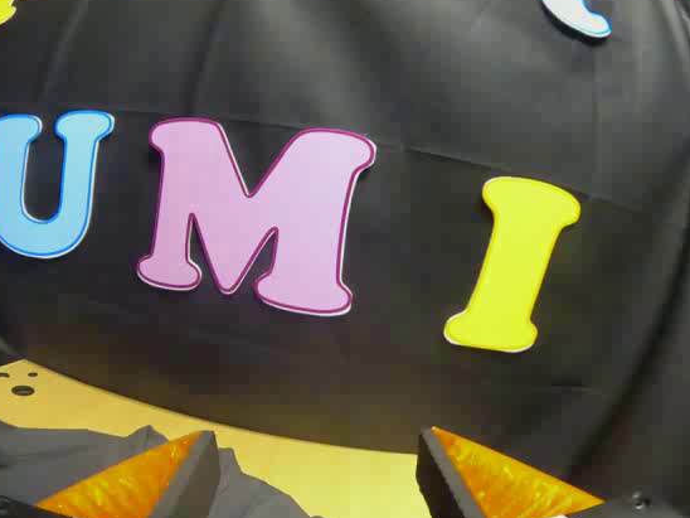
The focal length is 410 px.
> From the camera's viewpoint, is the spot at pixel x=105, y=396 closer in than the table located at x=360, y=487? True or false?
false
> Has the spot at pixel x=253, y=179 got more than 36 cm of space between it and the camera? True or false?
true
